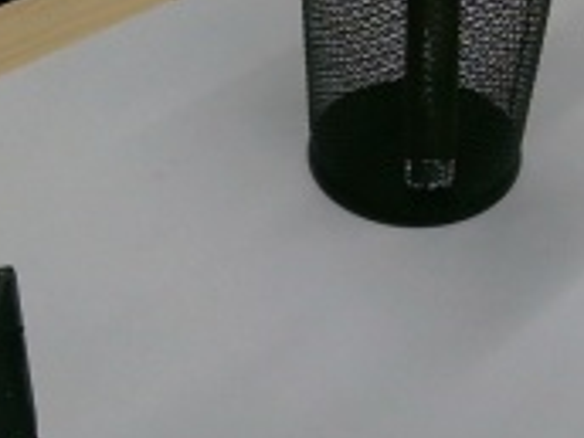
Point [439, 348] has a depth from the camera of 22.6 centimetres.
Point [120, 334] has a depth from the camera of 23.9 centimetres.
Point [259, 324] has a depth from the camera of 23.8 centimetres.
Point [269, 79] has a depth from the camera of 33.5 centimetres.
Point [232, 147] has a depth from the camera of 30.3 centimetres.
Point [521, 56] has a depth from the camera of 22.9 centimetres.
